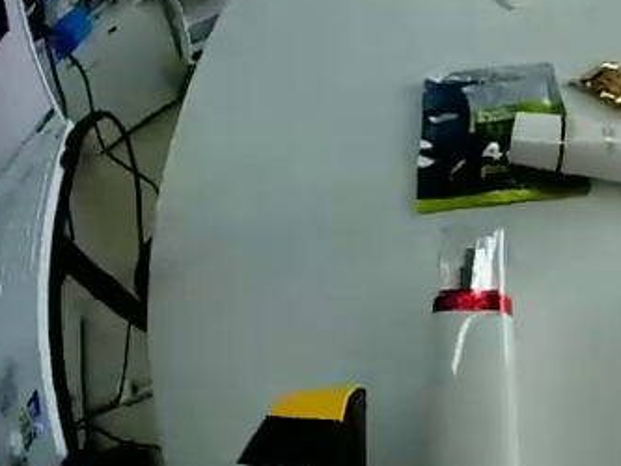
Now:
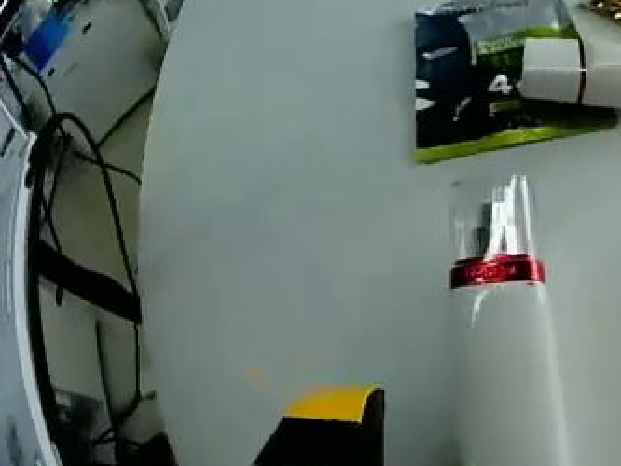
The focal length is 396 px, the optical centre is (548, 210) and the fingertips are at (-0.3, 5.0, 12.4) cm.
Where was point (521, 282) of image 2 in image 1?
[492, 312]
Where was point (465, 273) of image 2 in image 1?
[446, 301]
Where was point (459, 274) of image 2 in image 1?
[442, 302]
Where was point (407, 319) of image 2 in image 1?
[393, 340]
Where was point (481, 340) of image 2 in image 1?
[456, 359]
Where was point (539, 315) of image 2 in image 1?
[505, 342]
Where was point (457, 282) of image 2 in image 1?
[440, 307]
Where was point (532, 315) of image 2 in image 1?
[499, 342]
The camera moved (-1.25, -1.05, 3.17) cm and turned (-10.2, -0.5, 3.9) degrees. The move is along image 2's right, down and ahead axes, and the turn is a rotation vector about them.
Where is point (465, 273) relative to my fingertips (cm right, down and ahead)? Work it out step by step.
In image 1: (446, 301)
Lens distortion: too large to triangulate
Estimated depth ≈ 15.0 cm
Right of the camera = (x - centre x) × depth / focal length = (465 - 548) × 15.0 / 396 = -3.1 cm
Down from the camera = (y - centre y) × depth / focal length = (273 - 210) × 15.0 / 396 = 2.4 cm
From the fingertips = (right, down, depth) - fingertips = (-3.1, 2.4, 15.0) - (-0.3, 5.0, 12.4) = (-2.8, -2.6, 2.6) cm
Would the fingertips close on that exact spot? no
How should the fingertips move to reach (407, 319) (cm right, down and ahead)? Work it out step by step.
In image 1: (393, 340)
Lens distortion: too large to triangulate
Estimated depth ≈ 17.5 cm
Right of the camera ≈ -6.7 cm
Down from the camera ≈ 5.2 cm
From the fingertips = (right, down, depth) - fingertips = (-6.7, 5.2, 17.5) - (-0.3, 5.0, 12.4) = (-6.4, 0.2, 5.1) cm
Would the fingertips close on that exact spot? no
